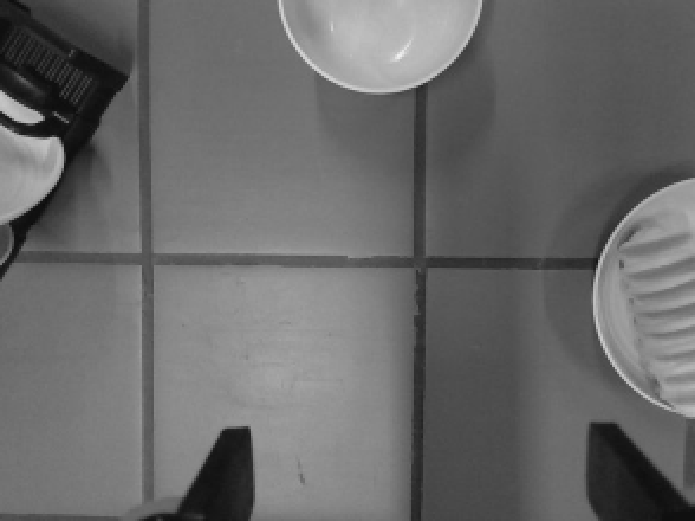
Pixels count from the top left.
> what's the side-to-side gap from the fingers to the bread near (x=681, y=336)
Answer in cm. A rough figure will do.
About 23 cm to the right.
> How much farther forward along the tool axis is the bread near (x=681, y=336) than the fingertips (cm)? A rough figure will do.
I'd say 27 cm.
